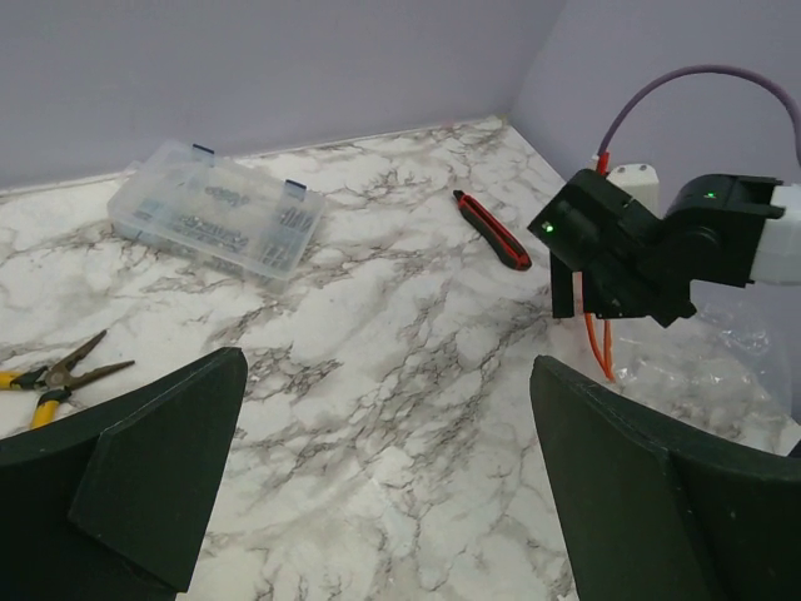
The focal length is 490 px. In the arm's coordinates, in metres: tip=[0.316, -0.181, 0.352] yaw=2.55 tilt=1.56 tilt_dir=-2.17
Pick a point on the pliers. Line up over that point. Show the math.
Pliers: at (51, 378)
Spot straight below the gripper: (277, 575)
Offset right in the picture ≈ -0.215 m
Offset up in the picture ≈ 0.136 m
Picture right, in the arm's axes = (cos(yaw), sin(yaw)) = (cos(2.55), sin(2.55)) = (-0.830, 0.558)
Picture up, in the arm's axes = (-sin(yaw), cos(yaw)) = (-0.558, -0.830)
Move = offset right × picture right + offset up × picture up = -0.215 × (-0.830, 0.558) + 0.136 × (-0.558, -0.830) = (0.103, -0.233) m
Goal = tip + move = (0.316, -0.181) + (0.103, -0.233) = (0.419, -0.414) m
Length of the move = √(0.103² + (-0.233)²) = 0.255 m
Lined up to begin with (within 0.02 m)? 0.255 ≥ 0.02, so no
